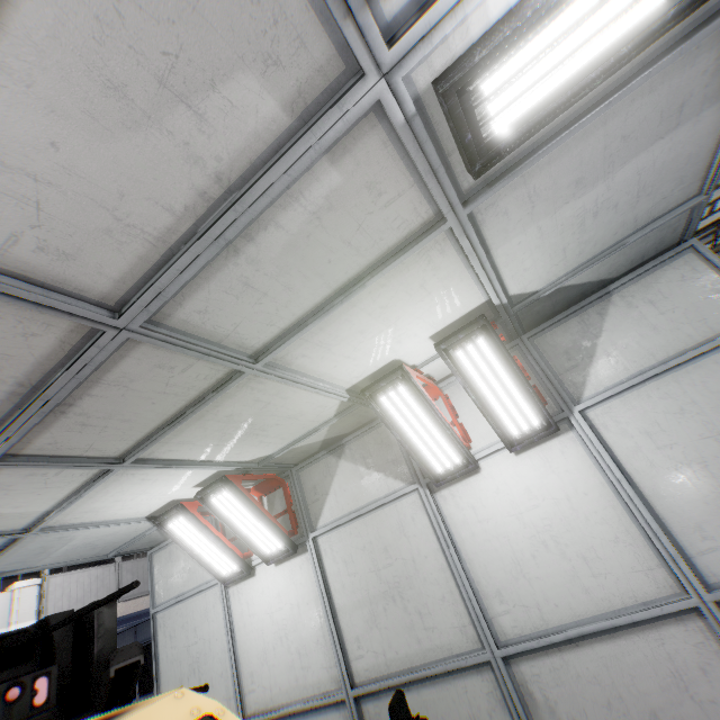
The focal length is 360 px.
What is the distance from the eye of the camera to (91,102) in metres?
1.35

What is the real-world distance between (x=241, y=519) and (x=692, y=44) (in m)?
6.26

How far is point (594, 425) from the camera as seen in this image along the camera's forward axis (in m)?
3.94

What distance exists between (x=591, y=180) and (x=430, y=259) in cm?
129

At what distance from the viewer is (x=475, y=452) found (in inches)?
177

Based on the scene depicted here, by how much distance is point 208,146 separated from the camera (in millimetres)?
1602

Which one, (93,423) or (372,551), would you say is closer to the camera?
(93,423)

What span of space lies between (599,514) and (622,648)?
45.7 inches

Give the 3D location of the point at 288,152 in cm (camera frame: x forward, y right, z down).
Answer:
(169, -33, -97)

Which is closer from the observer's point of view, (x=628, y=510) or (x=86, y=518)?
(x=628, y=510)

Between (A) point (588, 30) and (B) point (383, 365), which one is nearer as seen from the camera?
(A) point (588, 30)

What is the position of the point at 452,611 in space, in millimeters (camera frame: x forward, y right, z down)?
(4188, 1080, 2925)

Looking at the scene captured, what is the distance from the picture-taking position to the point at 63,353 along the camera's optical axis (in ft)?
7.55

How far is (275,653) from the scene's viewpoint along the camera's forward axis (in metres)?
5.23

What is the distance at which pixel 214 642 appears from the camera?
5.85 m

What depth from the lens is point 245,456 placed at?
4.88 m

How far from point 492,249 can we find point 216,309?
2.18 meters

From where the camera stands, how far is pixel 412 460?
4.85 metres

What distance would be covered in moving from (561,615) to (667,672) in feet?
2.75

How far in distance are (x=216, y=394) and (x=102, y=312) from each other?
1286 mm

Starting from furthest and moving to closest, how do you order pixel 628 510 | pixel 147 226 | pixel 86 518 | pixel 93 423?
1. pixel 86 518
2. pixel 628 510
3. pixel 93 423
4. pixel 147 226

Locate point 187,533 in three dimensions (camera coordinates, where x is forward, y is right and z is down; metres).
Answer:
(5.50, -2.64, 2.66)

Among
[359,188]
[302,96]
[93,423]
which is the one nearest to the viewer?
[302,96]
